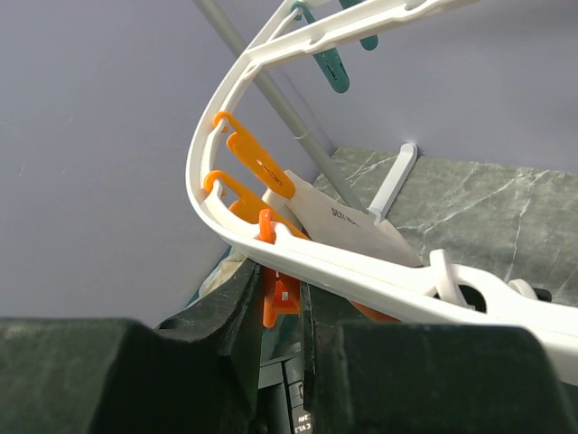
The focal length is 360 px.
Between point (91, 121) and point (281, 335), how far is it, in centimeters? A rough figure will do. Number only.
47

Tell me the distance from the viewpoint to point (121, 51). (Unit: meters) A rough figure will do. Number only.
0.56

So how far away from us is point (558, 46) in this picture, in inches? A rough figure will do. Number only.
16

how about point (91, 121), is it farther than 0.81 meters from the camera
no

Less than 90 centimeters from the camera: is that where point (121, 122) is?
yes

